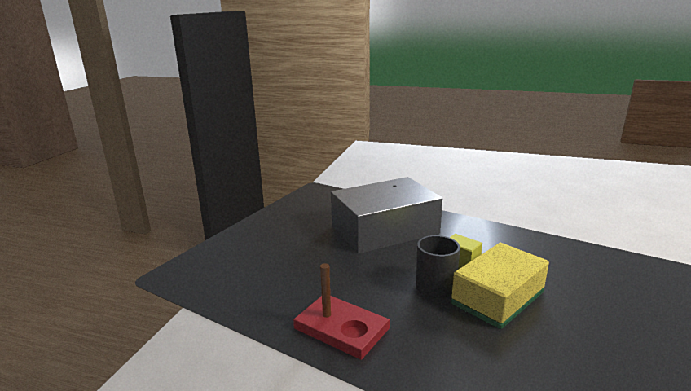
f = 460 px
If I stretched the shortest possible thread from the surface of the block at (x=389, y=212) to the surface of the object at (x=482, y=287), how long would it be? Approximately 10 cm
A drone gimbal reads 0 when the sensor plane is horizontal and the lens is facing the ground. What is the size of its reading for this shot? Approximately 67 degrees
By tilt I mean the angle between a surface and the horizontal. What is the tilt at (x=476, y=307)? Approximately 87 degrees
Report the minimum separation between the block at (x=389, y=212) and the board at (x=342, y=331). Approximately 10 cm
